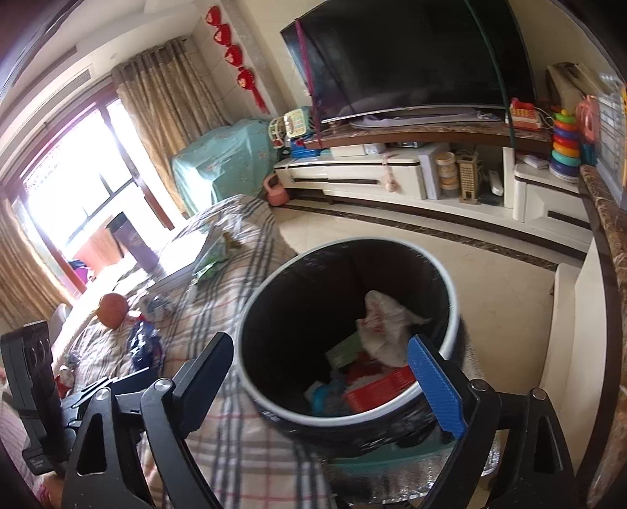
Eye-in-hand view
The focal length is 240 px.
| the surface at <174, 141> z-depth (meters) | 1.941 |
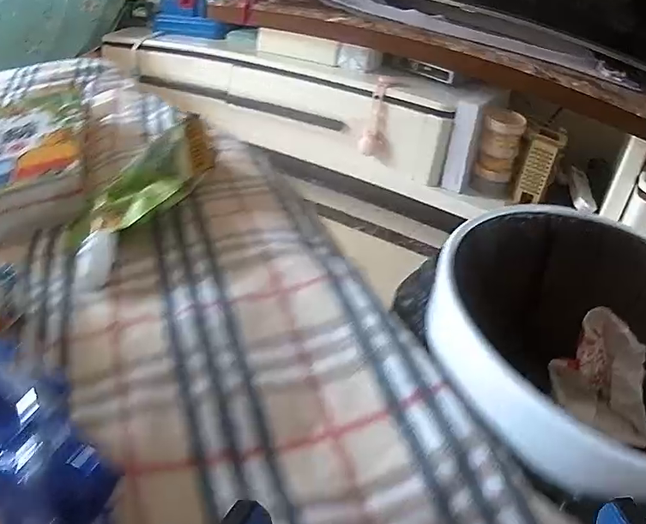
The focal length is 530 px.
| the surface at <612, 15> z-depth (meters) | 0.957 |
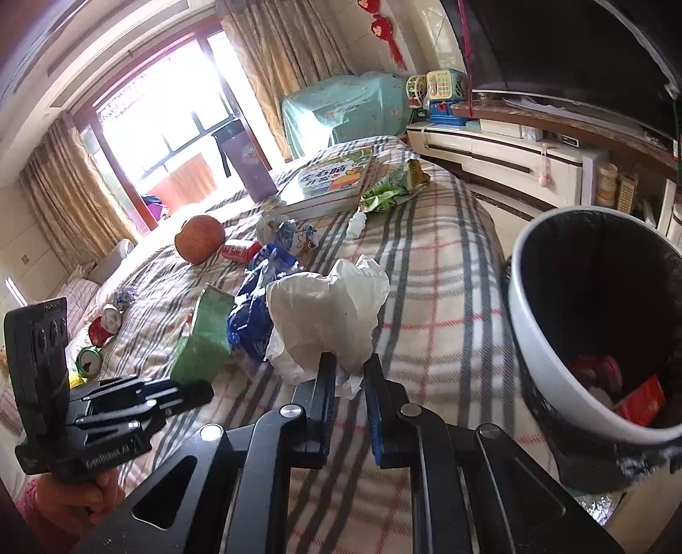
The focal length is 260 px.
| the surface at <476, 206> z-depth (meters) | 0.276 |
